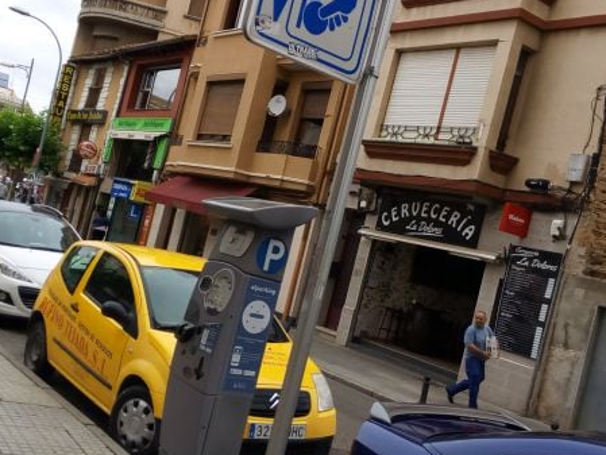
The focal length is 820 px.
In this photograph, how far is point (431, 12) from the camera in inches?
683

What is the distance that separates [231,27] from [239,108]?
3547 millimetres

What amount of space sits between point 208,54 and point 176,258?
58.2 ft

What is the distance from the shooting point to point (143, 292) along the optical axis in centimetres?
702

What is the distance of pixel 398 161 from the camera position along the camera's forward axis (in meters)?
17.2

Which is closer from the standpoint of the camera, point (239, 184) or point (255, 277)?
point (255, 277)

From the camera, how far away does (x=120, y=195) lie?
93.4 ft

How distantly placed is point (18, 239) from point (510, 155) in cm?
906

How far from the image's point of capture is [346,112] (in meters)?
20.2

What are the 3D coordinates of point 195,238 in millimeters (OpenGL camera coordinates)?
(-3437, -342, -26079)

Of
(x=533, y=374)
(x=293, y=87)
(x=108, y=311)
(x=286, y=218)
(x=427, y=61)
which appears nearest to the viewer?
(x=286, y=218)

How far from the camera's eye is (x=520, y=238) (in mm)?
15210

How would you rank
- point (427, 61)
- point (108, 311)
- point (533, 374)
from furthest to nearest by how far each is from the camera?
point (427, 61) > point (533, 374) > point (108, 311)

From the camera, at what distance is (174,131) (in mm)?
27252

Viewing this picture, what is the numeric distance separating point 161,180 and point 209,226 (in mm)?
3758

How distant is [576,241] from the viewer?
567 inches

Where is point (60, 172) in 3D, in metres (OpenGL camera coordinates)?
(-10.75, 2.45, -35.93)

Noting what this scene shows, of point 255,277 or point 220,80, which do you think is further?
point 220,80

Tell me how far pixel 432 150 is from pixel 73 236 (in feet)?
24.0

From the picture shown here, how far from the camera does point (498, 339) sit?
15.3 m

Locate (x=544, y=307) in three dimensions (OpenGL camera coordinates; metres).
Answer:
(4.16, -1.37, -14.55)

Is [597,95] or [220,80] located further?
[220,80]

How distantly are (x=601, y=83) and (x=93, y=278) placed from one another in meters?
10.4
